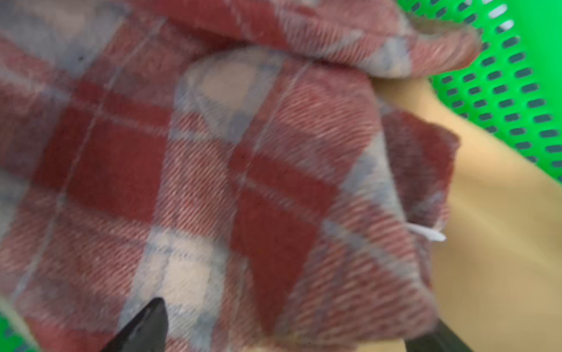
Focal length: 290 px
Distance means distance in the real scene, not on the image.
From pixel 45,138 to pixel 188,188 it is 6.9 centimeters.
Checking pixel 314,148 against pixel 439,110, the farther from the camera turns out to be pixel 439,110.
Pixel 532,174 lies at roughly 11.8 centimeters from the camera.
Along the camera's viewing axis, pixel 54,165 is 12.7 centimeters out.
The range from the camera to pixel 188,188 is 12.1 centimeters.
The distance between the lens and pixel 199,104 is 12.6 centimeters.
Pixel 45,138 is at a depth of 12.7 centimeters.
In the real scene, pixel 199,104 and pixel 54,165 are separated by 6.8 centimeters, point to point.
